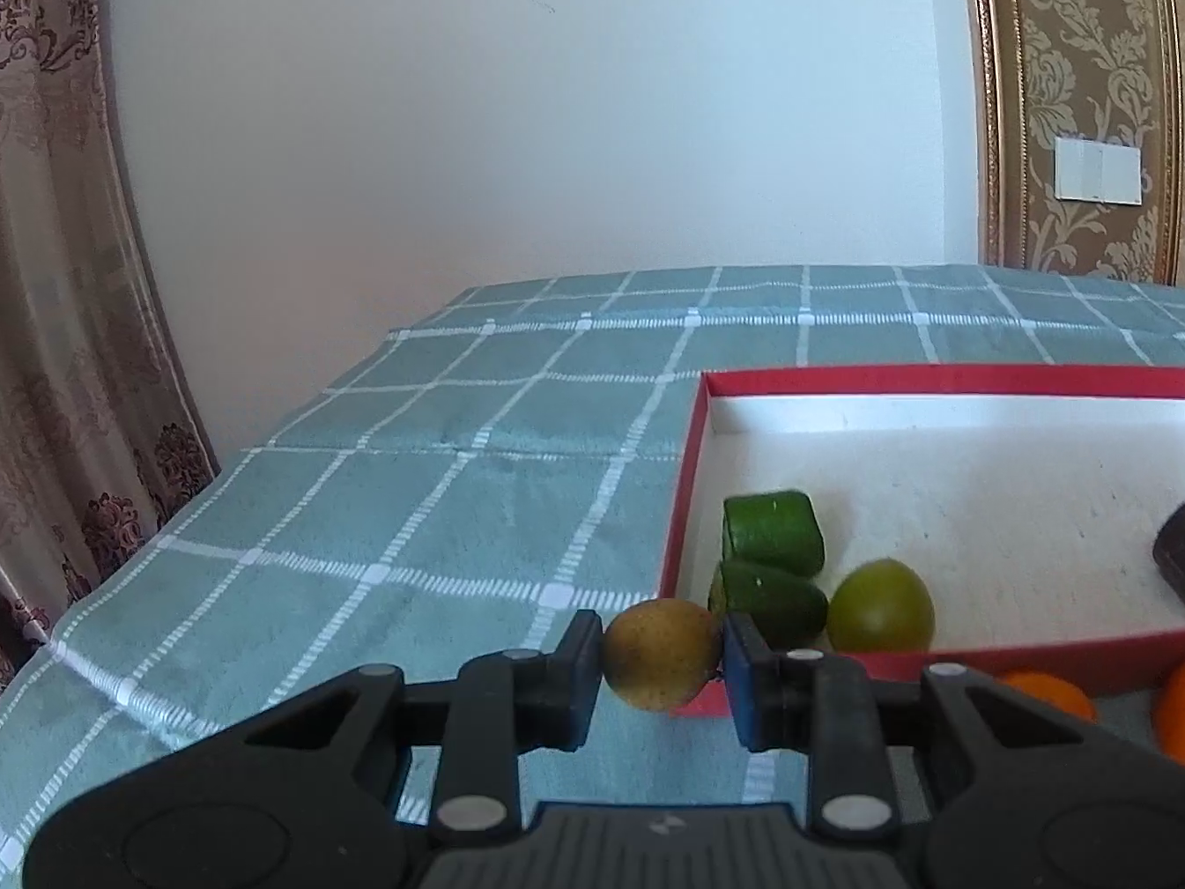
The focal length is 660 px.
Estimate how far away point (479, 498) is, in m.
0.322
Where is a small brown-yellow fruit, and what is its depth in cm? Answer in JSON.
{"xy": [662, 653], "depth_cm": 13.5}
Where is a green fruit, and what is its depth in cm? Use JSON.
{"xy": [882, 606], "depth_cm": 18.5}
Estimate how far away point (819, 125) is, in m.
0.771
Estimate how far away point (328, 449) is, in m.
0.389
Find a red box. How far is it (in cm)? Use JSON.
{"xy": [948, 377], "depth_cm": 31.8}
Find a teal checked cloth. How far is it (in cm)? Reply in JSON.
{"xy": [419, 507], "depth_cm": 31.8}
